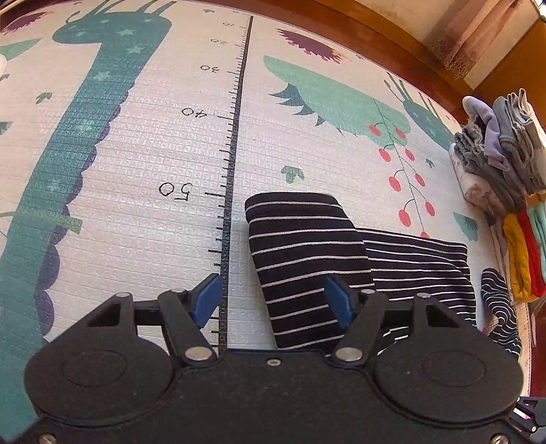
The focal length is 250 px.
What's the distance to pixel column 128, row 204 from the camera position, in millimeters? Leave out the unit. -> 181
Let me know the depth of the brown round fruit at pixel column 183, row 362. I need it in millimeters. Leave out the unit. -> no brown round fruit in view
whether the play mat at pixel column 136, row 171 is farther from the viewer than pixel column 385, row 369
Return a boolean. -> true
